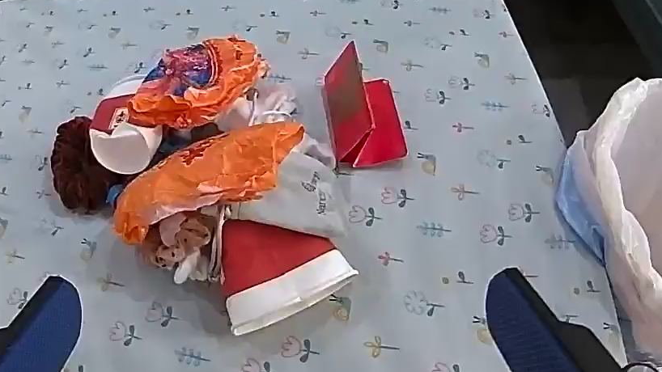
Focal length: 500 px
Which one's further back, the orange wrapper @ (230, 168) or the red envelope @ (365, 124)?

Measured from the camera, the farther of the orange wrapper @ (230, 168) and the red envelope @ (365, 124) is the red envelope.

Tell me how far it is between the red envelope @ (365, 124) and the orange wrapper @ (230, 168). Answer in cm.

Between the red envelope @ (365, 124) and the orange wrapper @ (230, 168), the distance is 11.0 cm.

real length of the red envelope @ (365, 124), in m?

The actual length of the red envelope @ (365, 124) is close to 0.098 m.

